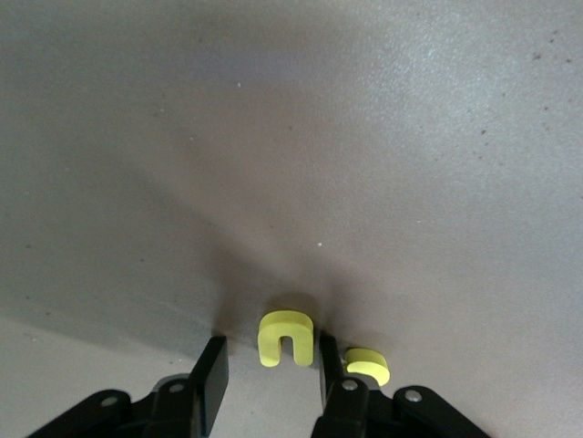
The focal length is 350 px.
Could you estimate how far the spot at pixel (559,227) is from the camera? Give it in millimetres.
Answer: Maybe 127 mm.
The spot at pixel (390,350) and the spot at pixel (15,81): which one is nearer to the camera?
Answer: The spot at pixel (15,81) is closer.
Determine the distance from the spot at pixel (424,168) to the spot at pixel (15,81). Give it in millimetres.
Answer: It's about 132 mm.
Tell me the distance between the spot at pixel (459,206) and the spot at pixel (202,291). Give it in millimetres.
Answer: Roughly 102 mm in a straight line.
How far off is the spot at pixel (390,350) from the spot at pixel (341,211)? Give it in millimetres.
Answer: Around 71 mm, point to point.
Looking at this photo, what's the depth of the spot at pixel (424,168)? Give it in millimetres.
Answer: I'd estimate 118 mm.
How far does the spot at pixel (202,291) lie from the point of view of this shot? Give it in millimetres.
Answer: Its depth is about 141 mm.
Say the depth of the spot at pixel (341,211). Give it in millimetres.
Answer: Roughly 125 mm.
